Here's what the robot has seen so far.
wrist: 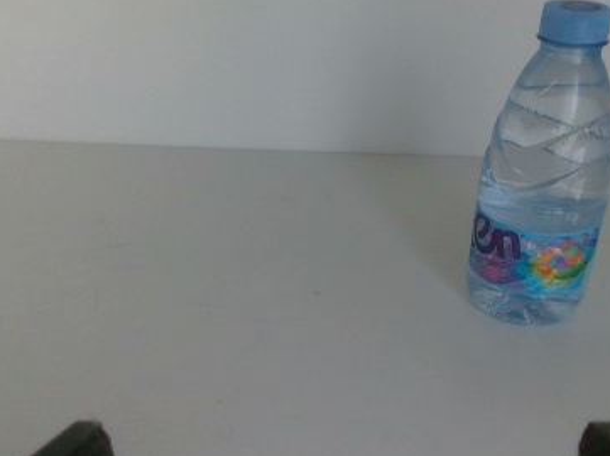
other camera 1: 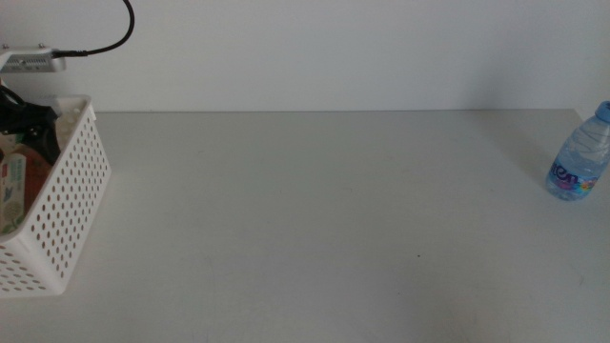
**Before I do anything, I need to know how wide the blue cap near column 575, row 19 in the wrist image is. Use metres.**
0.030 m

